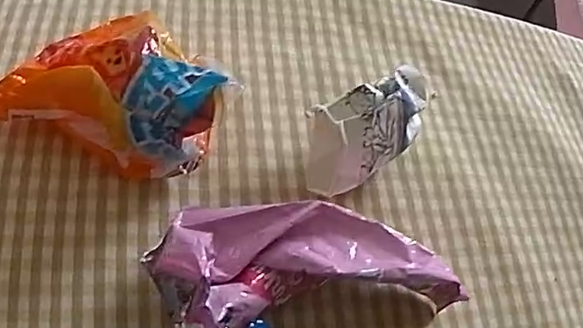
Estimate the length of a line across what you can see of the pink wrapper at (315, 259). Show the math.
Real size ≈ 11.3 cm
Edges: (158, 288), (414, 241)
Size in the image = √((414 − 158)² + (288 − 241)²) = 260 px
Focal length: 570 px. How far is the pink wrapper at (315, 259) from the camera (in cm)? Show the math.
Distance = focal length × real size ÷ size in the image = 570 × 11.3 ÷ 260 = 24.8 cm
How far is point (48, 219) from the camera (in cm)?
24.6
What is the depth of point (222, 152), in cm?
29.1
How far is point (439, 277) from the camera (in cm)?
24.9
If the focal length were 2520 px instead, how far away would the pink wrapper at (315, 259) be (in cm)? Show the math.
Distance = focal length × real size ÷ size in the image = 2520 × 11.3 ÷ 260 = 109.5 cm
